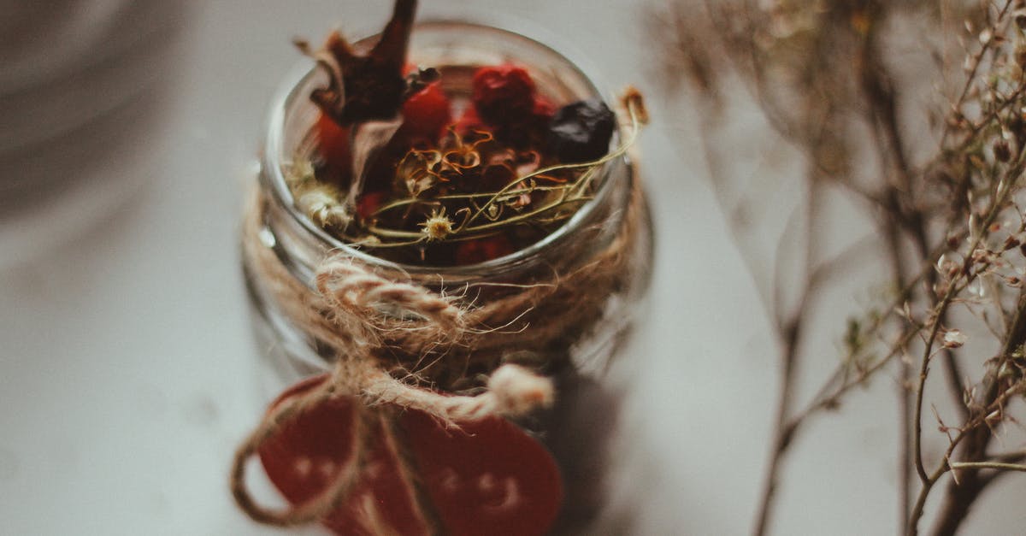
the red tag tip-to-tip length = 5.8 cm
